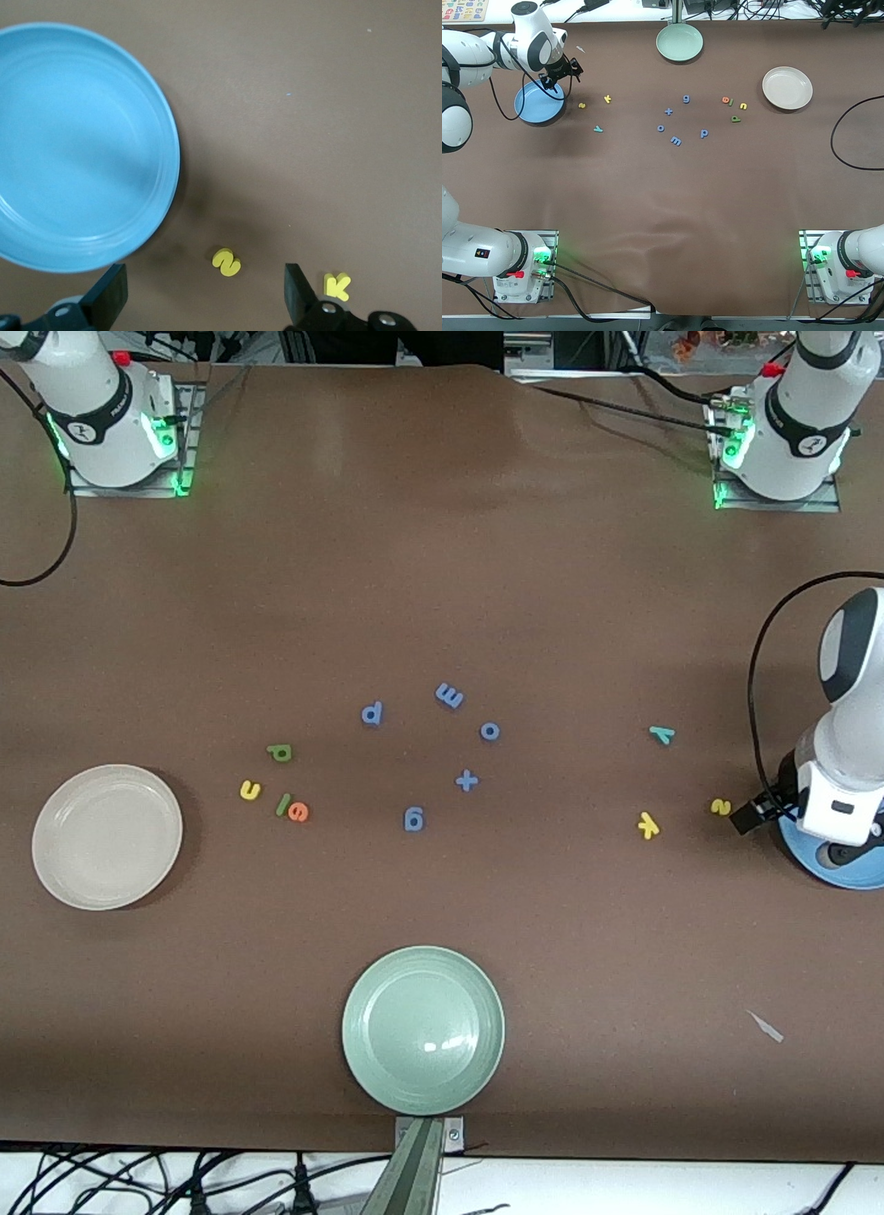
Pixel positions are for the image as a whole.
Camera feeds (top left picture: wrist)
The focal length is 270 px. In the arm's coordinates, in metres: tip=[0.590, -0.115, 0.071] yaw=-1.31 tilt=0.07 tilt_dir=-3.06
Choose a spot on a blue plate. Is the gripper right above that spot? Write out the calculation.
Blue plate: pixel (76, 145)
Where the gripper would land: (212, 222)
Offset right in the picture ≈ -0.117 m
Offset up in the picture ≈ 0.073 m
Picture right, in the arm's axes = (cos(yaw), sin(yaw)) = (cos(-1.31), sin(-1.31)) = (0.258, -0.966)
Picture up, in the arm's axes = (-sin(yaw), cos(yaw)) = (0.966, 0.258)
Move = offset right · picture right + offset up · picture up = -0.117 · (0.258, -0.966) + 0.073 · (0.966, 0.258) = (0.040, 0.132) m
Goal = tip + move = (0.590, -0.115) + (0.040, 0.132) = (0.630, 0.017) m
Length of the move = √(0.040² + 0.132²) = 0.138 m
Lined up (within 0.02 m)? 0.138 ≥ 0.02, so no
